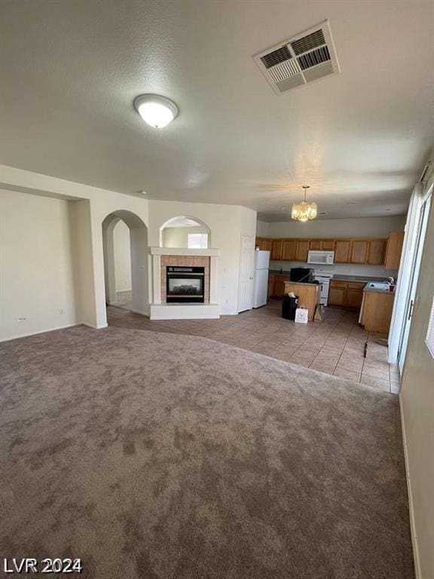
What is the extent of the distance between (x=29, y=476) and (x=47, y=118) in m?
2.78

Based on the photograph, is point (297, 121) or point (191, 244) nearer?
point (297, 121)

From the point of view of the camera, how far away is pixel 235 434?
206cm

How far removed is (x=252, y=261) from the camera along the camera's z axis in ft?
21.0

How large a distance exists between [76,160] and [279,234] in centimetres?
677

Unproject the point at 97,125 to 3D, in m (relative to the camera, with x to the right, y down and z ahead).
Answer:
(-1.06, -1.46, 2.12)

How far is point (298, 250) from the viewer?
7863mm

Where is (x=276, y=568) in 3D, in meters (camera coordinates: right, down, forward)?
(0.30, 1.40, 1.19)

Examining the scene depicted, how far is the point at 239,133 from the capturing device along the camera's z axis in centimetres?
220

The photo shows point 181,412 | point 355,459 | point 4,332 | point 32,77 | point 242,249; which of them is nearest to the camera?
point 32,77

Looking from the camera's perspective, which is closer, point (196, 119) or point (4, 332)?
point (196, 119)

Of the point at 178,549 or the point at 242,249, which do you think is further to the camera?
the point at 242,249

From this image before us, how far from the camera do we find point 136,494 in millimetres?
1543

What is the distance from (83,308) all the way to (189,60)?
465 centimetres

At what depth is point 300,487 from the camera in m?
1.62

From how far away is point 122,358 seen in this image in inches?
135

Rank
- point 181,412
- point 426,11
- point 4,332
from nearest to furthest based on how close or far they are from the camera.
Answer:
1. point 426,11
2. point 181,412
3. point 4,332

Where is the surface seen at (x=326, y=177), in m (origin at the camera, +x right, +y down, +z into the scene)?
(1.56, -1.60, 3.39)

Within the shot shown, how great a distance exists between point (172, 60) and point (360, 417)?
3.20 metres

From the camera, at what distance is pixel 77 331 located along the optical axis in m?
4.48

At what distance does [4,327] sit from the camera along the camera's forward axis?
154 inches

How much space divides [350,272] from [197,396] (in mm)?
6606

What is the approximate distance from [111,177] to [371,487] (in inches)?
180
